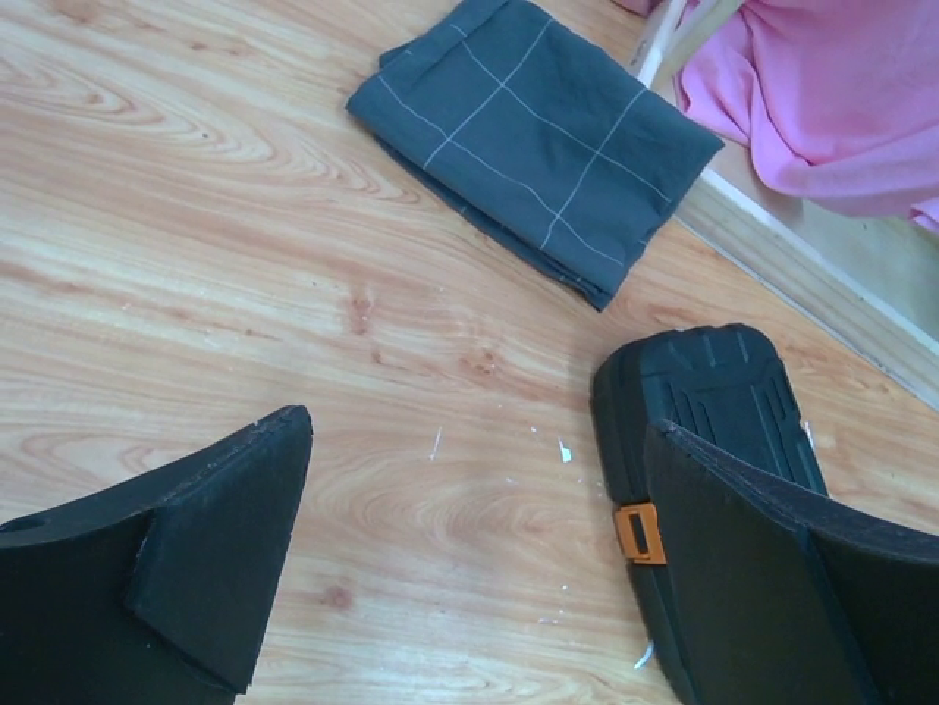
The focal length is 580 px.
Input: Report fingertip-to-case at 712,389 range.
Output: 277 mm in a straight line.
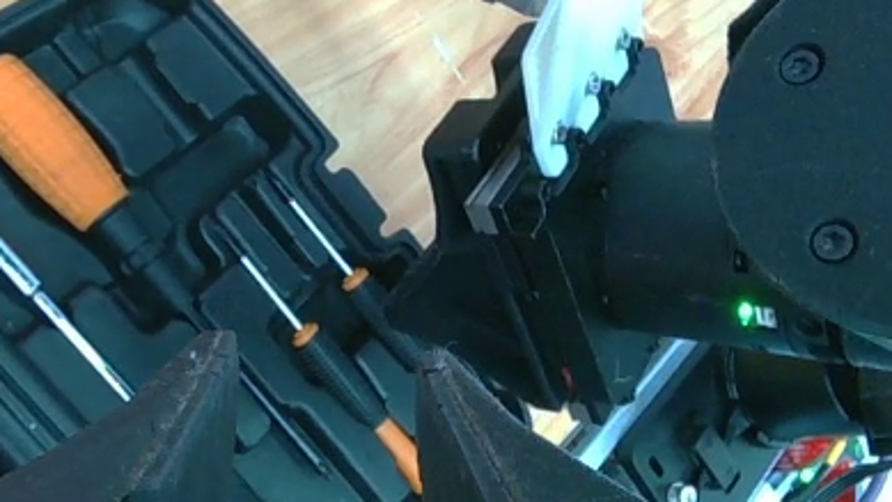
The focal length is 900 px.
Input: Report fingertip-to-orange-handled screwdriver at 49,168 range.
Output: 176 mm in a straight line.
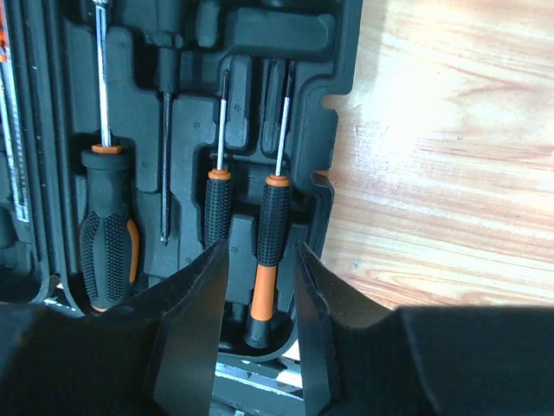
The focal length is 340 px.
Input: Report fingertip-to-slim screwdriver at 269,235 range.
Output: 22 mm in a straight line.
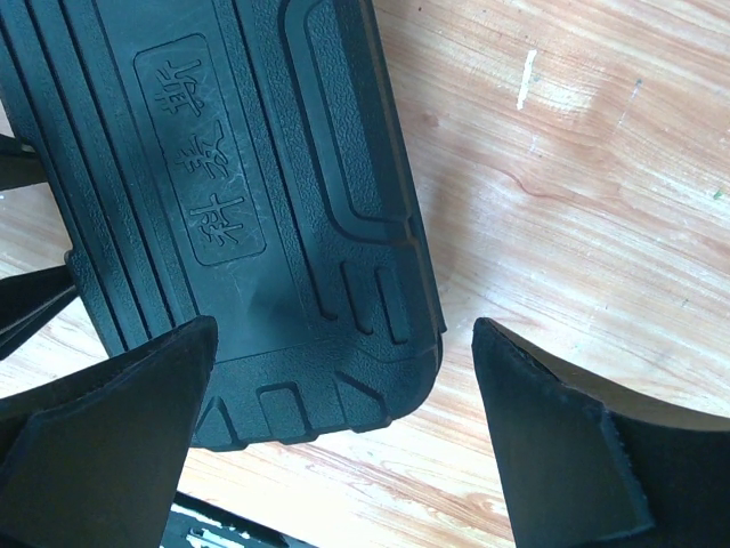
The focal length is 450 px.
Input: Report fingertip-to-case at 227,171 range.
Output: 67 mm in a straight line.
